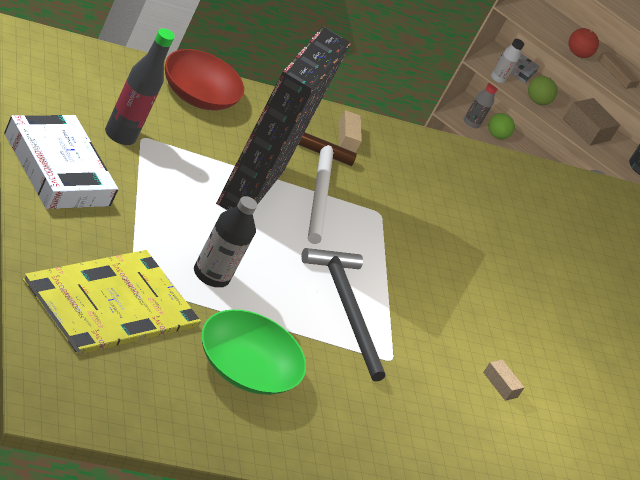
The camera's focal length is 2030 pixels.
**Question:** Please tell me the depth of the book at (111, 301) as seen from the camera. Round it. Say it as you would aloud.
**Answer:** Three hundred twenty-six centimetres.

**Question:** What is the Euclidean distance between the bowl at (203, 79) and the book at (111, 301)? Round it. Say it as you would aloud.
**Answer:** Seventy-two centimetres.

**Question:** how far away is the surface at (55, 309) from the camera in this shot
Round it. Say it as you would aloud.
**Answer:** Three hundred nineteen centimetres.

